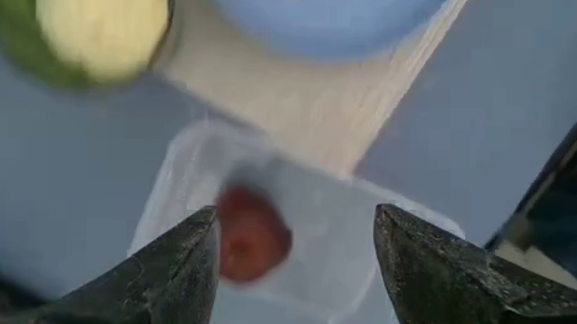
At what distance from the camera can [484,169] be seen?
355 millimetres

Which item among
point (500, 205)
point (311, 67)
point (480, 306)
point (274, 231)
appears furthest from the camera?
point (500, 205)

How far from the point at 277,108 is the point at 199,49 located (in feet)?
0.251

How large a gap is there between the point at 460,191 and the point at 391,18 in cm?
16.4

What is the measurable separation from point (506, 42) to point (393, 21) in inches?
4.18

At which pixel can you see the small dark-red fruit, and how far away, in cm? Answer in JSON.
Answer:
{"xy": [249, 232], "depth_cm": 27.0}

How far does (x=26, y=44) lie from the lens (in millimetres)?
201

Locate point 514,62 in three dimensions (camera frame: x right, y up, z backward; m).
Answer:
(0.185, 0.082, -0.334)

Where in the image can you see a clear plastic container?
(366,248)

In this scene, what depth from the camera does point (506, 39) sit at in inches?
12.95

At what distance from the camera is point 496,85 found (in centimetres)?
33.7

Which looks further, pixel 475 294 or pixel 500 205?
pixel 500 205

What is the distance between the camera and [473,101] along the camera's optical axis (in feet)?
1.111

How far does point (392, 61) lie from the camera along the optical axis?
0.323 m

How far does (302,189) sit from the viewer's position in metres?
0.340

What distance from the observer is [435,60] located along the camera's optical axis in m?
0.327

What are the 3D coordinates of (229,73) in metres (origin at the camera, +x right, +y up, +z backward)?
(-0.047, 0.069, -0.311)

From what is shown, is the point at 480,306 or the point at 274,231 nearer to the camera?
the point at 480,306

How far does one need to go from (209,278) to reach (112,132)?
25.8cm
